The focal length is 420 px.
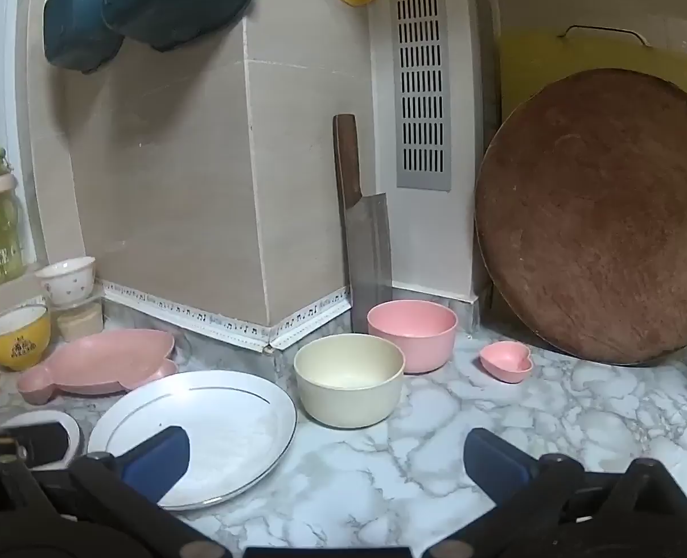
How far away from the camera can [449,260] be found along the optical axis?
582 millimetres

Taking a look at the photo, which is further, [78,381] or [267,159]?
[78,381]

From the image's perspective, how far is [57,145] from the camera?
617 millimetres

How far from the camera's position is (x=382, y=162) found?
1.953ft

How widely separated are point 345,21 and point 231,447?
52.8 centimetres

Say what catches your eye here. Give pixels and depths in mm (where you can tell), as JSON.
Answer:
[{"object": "yellow bowl", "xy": [17, 337], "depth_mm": 486}, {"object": "pink fish-shaped dish", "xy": [105, 363], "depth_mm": 535}, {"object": "cream bowl", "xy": [350, 380]}, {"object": "cleaver", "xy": [367, 263], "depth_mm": 575}, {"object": "round wooden board", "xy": [612, 218], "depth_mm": 436}, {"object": "pink bowl", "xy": [412, 334]}]

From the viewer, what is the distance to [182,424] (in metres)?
0.403

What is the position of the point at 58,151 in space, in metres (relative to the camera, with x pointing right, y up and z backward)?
(-0.510, 0.250, -0.622)

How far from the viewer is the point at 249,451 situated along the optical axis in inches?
14.35

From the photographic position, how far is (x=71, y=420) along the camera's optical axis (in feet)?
1.254

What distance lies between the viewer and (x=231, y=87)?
1.277 feet

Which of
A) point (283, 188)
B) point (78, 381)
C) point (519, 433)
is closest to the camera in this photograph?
point (519, 433)

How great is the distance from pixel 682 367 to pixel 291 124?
62.0 centimetres

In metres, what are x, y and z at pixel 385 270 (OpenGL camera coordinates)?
(0.060, 0.013, -0.610)

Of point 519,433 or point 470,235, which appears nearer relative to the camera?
point 519,433

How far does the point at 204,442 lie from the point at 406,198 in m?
0.413

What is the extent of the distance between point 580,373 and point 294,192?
419 mm

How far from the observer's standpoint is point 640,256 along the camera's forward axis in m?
0.430
